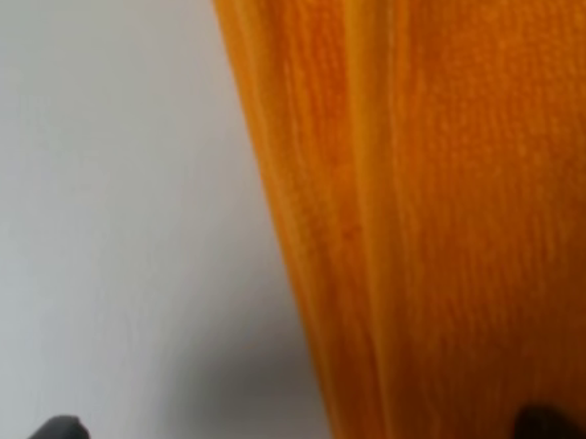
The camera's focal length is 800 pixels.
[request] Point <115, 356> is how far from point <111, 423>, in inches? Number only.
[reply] 0.5
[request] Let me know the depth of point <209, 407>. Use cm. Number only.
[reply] 14.7
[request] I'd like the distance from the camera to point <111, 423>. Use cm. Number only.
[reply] 14.9
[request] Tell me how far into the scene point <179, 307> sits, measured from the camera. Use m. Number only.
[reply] 0.145
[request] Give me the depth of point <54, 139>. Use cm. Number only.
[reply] 14.4
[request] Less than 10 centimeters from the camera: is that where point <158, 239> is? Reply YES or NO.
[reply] NO
